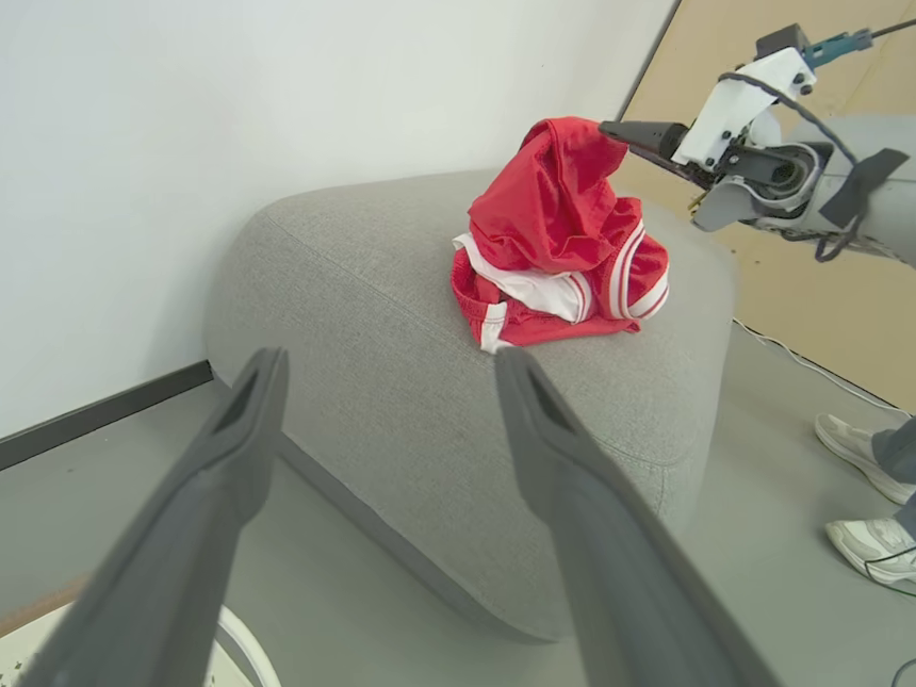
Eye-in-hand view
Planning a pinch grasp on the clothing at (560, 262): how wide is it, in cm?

Approximately 17.3 centimeters.

